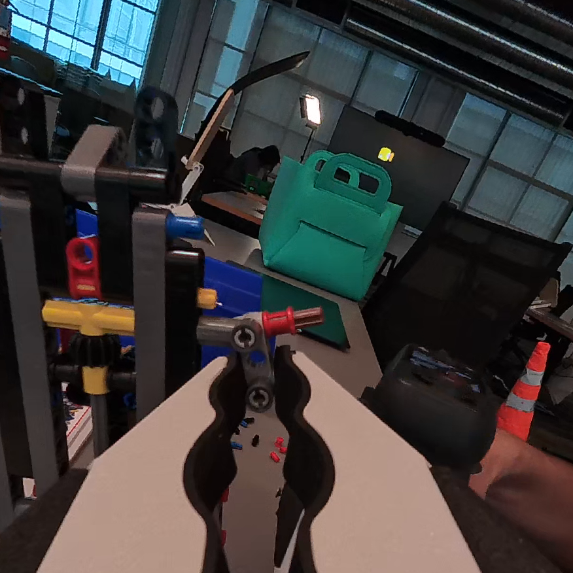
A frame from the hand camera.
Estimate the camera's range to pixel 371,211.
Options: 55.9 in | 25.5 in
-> 55.9 in
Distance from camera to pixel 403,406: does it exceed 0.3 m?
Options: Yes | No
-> No
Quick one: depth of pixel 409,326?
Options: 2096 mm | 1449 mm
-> 1449 mm
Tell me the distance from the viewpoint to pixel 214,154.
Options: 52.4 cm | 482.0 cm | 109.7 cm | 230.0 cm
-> 482.0 cm
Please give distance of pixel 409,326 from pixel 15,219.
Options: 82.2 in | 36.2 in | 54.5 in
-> 54.5 in
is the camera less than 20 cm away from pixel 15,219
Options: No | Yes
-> Yes
